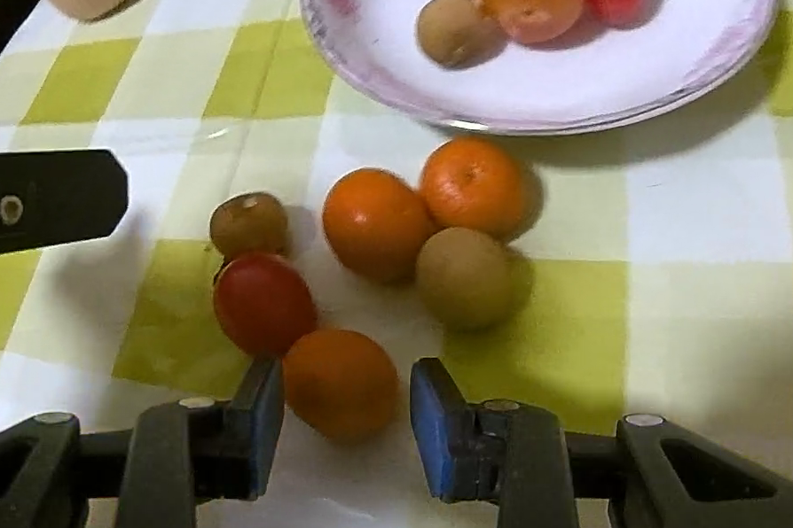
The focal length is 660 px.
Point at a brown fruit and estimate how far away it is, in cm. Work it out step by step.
Position in the image: (251, 222)
Edge pixels: (210, 228), (287, 221)
Span in the image = sqrt((287 - 210)^2 + (228 - 221)^2) = 77 px
Actual span: about 2.6 cm
Distance from the camera = focal length * actual span / span in the image = 660 * 2.6 / 77 = 22.3 cm
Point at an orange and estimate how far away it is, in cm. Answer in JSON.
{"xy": [340, 378], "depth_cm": 15.1}
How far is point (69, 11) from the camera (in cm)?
32.4
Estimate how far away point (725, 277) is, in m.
0.174
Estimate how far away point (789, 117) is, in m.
0.190
